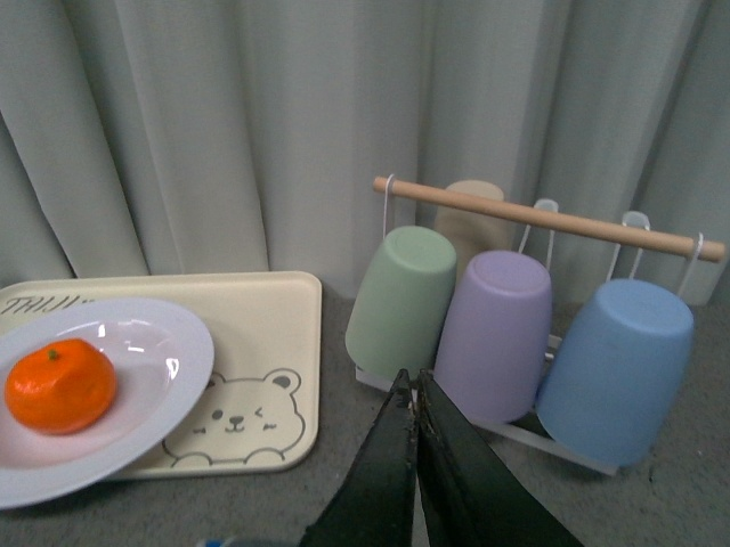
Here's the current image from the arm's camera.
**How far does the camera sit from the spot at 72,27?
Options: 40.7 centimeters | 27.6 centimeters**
40.7 centimeters

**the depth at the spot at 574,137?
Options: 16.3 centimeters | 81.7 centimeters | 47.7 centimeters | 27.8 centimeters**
47.7 centimeters

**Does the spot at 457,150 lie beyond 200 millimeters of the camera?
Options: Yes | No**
Yes

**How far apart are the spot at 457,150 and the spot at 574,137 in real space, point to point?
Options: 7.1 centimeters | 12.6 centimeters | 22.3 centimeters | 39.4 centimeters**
12.6 centimeters

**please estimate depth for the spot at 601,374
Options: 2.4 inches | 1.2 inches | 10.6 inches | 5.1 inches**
10.6 inches

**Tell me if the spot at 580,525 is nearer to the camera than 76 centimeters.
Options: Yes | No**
Yes

